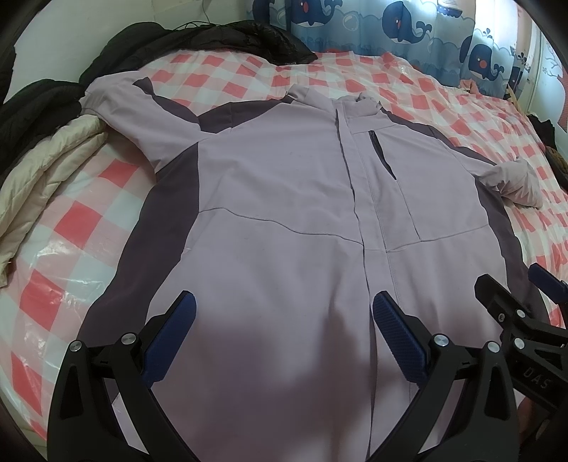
Can you tell if the spot at <203, 379> is closer to the camera than the spot at <279, 76>? Answer yes or no. Yes.
Roughly how much farther back than the spot at <202, 391> is the spot at <409, 280>? 2.2 inches.
Give the depth of the spot at <302, 108> relative to the camera. 14.7 inches.
distance from camera to the spot at <271, 267>? 7.4 inches.
